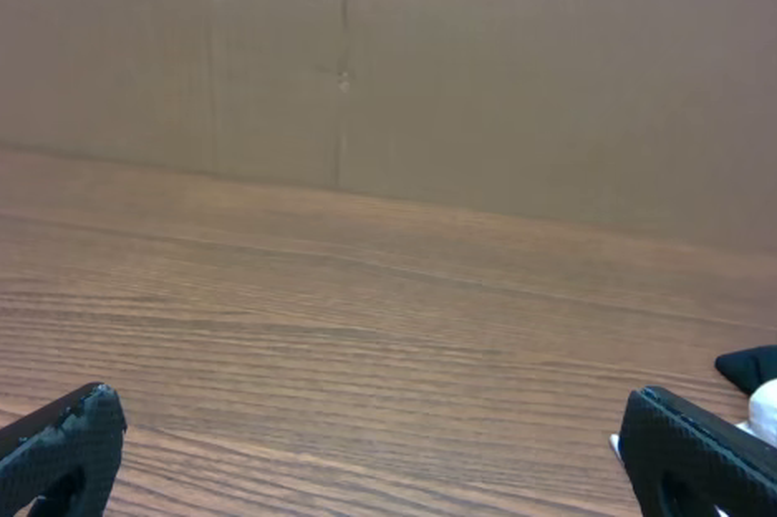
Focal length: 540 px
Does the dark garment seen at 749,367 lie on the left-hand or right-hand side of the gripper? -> right
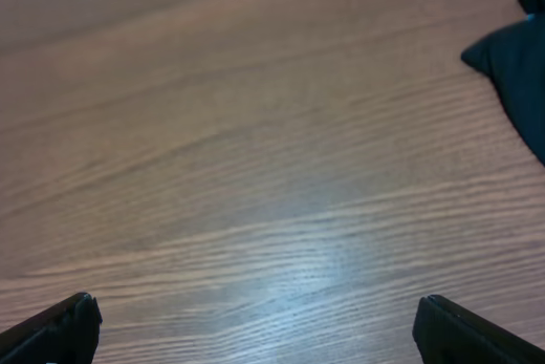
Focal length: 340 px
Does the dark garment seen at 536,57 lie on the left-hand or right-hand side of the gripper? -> right
